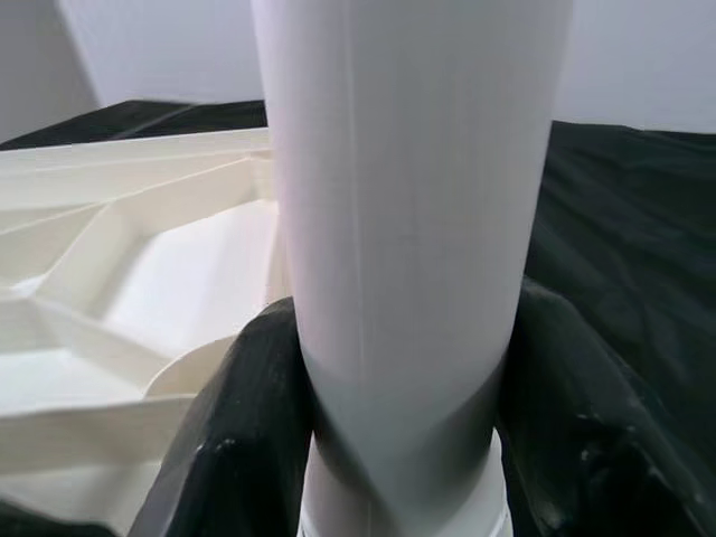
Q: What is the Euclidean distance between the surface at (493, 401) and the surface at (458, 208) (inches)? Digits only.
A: 1.4
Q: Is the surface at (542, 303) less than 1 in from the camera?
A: No.
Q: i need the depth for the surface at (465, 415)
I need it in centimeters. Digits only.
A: 6.7
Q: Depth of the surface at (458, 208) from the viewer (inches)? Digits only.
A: 2.1
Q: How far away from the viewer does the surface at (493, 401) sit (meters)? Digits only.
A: 0.072
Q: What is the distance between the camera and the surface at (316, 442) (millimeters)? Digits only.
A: 76
